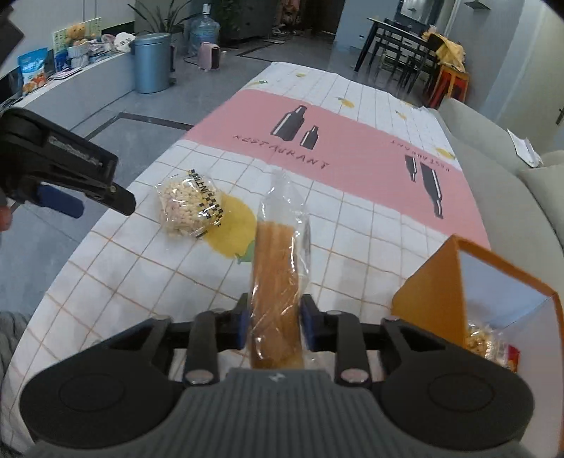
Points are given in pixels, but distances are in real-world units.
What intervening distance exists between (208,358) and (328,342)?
0.045m

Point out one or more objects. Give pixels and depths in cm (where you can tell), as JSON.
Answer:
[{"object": "orange box", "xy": [441, 282], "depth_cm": 18.6}, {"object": "clear-wrapped bread slice", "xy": [276, 282]}, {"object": "checked tablecloth", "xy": [353, 226], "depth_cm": 33.4}]

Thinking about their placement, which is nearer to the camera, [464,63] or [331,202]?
[331,202]

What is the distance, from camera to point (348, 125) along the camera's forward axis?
20.72 inches

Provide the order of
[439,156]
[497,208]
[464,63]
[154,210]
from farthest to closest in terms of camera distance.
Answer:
1. [464,63]
2. [439,156]
3. [497,208]
4. [154,210]

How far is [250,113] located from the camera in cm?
48.5

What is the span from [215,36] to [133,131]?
163.0 centimetres

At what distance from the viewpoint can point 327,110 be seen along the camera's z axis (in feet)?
1.826

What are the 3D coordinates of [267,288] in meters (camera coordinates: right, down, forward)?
(-0.005, 0.025, 0.130)

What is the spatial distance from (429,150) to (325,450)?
0.680 metres

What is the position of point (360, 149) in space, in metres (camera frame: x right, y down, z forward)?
(0.156, -0.169, 0.466)

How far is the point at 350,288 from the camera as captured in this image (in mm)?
276

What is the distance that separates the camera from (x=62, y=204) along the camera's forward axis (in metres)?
0.182

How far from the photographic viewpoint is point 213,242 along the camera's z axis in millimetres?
282

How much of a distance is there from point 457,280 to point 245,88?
627 mm

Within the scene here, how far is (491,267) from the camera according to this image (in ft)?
0.613

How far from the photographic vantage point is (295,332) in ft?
0.404

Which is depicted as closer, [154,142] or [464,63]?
[154,142]
